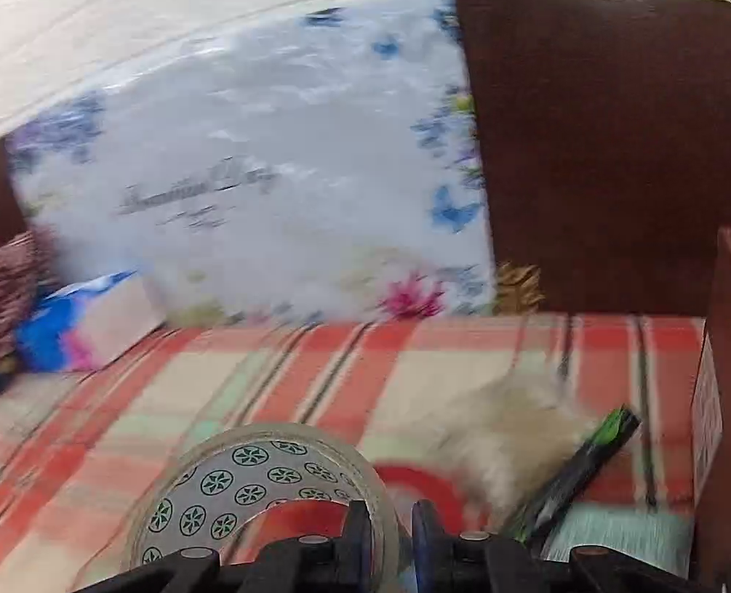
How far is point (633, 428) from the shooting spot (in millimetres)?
236

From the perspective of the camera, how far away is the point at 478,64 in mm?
344

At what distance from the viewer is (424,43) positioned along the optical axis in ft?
1.147

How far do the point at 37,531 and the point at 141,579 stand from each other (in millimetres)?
279

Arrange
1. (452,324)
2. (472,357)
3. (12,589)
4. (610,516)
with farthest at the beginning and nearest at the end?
(452,324), (472,357), (12,589), (610,516)

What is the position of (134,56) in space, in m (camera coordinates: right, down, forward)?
(-0.213, -0.230, 0.436)

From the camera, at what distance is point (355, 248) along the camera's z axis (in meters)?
0.431

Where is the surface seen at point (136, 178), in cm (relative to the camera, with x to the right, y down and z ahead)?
(-21.2, -11.5, 46.5)

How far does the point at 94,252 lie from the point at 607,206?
482 millimetres

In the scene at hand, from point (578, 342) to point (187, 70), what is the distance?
37.2 cm

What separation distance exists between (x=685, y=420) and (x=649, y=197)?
16.5 cm

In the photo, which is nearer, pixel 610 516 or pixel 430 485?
pixel 610 516

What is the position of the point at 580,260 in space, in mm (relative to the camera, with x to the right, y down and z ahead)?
(156, -30, 376)

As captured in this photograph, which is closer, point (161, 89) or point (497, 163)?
point (497, 163)

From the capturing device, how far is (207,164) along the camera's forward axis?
0.438 m

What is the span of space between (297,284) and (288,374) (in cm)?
10.6

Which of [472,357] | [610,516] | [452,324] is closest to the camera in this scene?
[610,516]

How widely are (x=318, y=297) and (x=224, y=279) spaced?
9.3cm

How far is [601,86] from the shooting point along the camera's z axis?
1.057 ft

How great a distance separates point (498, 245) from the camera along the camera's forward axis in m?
0.394

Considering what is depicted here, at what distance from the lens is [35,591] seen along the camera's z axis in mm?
227

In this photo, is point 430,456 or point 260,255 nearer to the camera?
point 430,456

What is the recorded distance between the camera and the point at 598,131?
1.102ft
